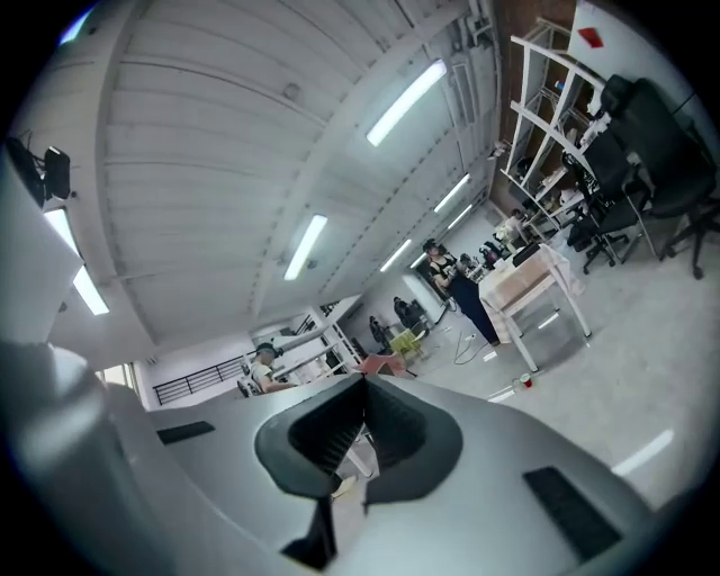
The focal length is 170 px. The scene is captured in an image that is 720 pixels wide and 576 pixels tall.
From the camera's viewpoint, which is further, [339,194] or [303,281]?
[303,281]

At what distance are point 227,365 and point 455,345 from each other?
6804 millimetres

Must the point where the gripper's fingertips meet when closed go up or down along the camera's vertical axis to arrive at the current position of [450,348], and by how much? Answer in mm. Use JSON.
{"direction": "down", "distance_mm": 996}

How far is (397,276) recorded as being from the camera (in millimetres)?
4870

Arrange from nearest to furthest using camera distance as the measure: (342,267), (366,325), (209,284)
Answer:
(209,284) < (342,267) < (366,325)

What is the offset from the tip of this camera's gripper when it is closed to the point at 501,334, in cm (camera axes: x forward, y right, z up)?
(89.3, 97.1, -27.0)

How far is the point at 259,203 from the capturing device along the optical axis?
1.579 metres

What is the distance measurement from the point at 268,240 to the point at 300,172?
3.239 feet

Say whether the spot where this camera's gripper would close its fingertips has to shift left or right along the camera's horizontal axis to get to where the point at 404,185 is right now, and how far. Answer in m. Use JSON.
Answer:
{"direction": "right", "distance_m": 0.706}

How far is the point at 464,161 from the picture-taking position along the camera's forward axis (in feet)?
9.598

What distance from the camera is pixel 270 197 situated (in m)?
1.614

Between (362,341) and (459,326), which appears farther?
(362,341)

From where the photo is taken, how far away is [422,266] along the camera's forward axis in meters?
4.768

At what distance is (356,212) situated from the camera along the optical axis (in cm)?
268.3

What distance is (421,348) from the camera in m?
4.066

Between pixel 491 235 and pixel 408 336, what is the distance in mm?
3661

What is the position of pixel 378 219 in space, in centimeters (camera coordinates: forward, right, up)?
(314.4, 25.5, 134.1)

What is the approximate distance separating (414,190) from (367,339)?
4.078m

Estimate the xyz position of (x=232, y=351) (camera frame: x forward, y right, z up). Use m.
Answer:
(4.995, -4.777, -2.241)

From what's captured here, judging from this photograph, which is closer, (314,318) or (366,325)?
(314,318)

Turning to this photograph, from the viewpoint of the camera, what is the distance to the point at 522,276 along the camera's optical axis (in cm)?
87.5

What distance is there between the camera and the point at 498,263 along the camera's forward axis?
3.941 feet

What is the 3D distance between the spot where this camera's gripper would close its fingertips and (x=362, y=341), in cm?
512.0

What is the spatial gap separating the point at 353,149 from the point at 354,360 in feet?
11.827

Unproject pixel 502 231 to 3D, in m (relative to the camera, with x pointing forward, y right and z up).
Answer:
(1.279, 1.266, 0.538)

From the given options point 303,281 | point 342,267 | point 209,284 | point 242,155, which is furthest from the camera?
point 342,267

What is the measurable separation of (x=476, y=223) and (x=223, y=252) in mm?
5832
